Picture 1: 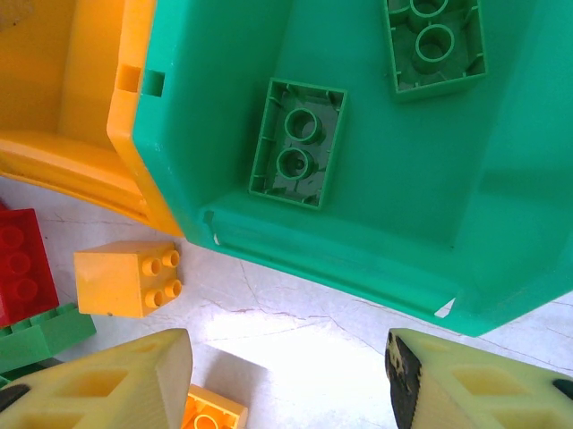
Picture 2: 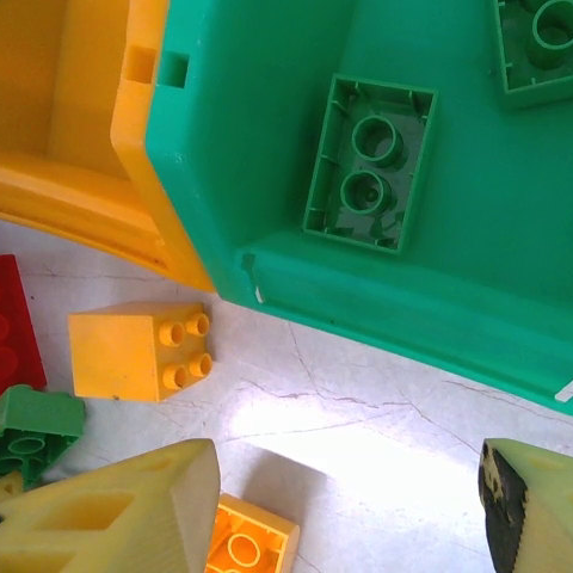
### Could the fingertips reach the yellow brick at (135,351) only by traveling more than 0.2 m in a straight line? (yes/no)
no

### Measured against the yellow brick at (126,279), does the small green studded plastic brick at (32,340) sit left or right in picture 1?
left

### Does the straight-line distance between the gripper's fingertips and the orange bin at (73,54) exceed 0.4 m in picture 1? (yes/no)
no

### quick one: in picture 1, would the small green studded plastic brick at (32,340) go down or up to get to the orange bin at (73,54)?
up

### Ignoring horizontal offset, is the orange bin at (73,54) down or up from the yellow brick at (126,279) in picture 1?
up

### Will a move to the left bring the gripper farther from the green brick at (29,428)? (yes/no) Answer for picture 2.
no

